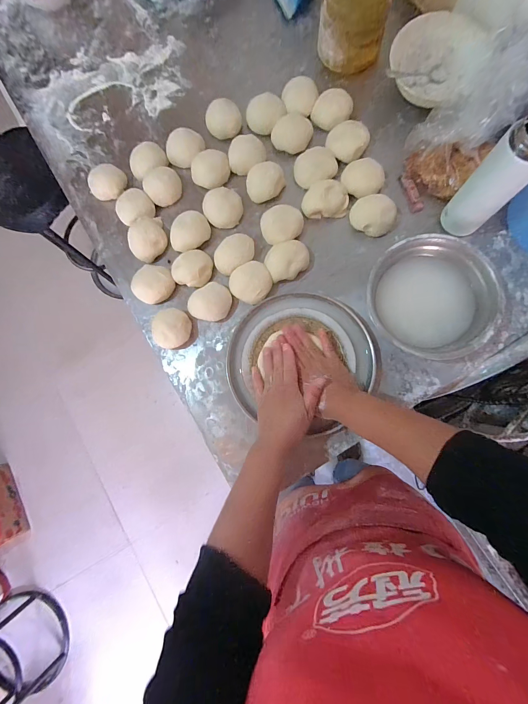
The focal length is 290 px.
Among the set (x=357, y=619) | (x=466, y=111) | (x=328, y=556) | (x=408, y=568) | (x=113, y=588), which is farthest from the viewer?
(x=113, y=588)

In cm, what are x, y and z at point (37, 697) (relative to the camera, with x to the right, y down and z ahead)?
(-90.8, 138.2, 115.1)

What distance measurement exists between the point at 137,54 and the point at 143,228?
451 mm

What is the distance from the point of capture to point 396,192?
0.527 metres

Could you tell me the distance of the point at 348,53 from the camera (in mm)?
523

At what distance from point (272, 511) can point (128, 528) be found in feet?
3.888

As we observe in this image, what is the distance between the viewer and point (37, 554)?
127.3 centimetres

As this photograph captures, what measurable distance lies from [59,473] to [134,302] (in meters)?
1.307

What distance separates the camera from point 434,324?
0.465 metres

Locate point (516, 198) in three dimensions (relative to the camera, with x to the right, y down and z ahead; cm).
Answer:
(41.7, -25.4, 47.5)

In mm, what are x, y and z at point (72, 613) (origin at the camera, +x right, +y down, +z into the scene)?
(-806, 1100, 1210)

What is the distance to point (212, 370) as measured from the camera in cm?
50.8

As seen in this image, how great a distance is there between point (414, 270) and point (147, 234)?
0.464 metres

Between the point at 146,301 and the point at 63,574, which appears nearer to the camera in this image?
the point at 146,301

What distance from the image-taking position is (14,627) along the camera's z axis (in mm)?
1157

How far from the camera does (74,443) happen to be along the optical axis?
1399 millimetres

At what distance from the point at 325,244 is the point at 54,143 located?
61.3 cm

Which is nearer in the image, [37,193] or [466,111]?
[466,111]

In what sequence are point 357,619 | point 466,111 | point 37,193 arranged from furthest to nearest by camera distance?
point 37,193, point 466,111, point 357,619

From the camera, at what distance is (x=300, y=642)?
0.709 feet

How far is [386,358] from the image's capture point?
0.486 m

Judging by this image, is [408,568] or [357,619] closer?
[357,619]

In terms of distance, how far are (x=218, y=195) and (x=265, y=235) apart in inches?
4.60
